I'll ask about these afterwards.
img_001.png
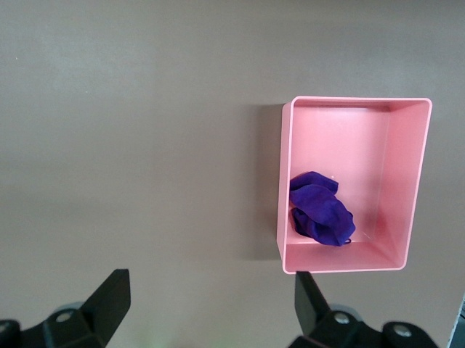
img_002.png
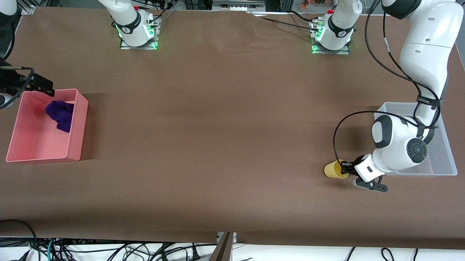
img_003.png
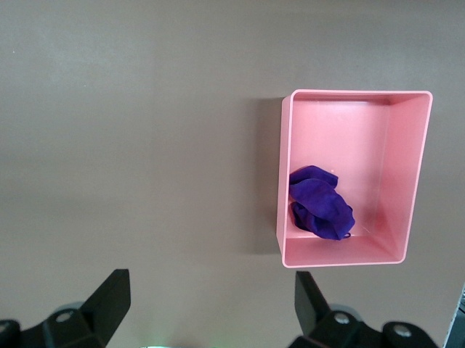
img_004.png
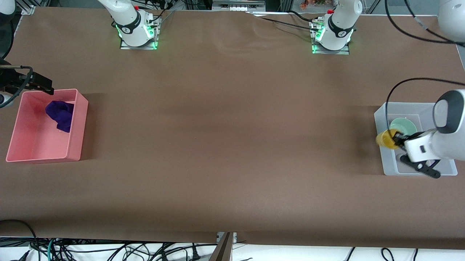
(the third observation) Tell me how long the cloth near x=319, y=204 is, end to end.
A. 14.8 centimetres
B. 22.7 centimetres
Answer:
A
